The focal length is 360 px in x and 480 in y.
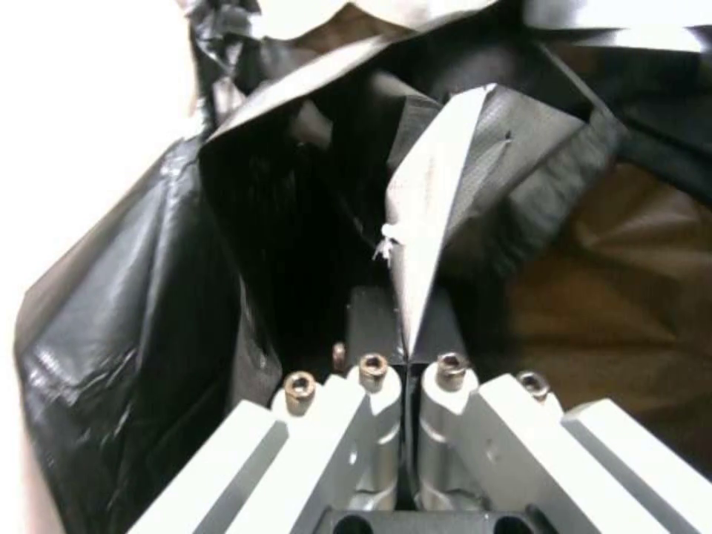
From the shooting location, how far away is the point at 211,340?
0.602 feet

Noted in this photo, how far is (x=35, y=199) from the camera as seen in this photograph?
0.603ft

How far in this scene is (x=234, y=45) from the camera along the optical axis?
0.704 feet

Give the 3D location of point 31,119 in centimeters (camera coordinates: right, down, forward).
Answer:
(-16.9, -5.8, 18.5)

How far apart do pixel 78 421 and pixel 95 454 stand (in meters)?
0.012

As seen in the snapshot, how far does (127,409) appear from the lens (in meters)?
0.155

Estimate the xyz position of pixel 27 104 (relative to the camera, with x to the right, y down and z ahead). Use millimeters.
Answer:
(-171, -64, 184)

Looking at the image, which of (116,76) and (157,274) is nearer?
(157,274)

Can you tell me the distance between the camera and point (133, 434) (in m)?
0.156

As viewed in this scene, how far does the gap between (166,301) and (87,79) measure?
113mm

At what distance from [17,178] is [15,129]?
19mm

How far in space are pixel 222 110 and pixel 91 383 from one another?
0.418 feet

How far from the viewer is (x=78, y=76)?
0.648 ft

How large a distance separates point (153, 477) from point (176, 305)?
0.058 meters

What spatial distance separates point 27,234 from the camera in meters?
0.180

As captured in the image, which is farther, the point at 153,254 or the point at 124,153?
the point at 124,153

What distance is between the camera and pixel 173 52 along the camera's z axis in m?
0.226

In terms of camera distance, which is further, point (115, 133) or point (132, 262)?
point (115, 133)

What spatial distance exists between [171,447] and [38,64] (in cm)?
16.6

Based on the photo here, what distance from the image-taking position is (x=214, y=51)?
213 millimetres

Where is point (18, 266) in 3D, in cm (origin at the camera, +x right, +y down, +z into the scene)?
(-16.9, -0.1, 17.8)
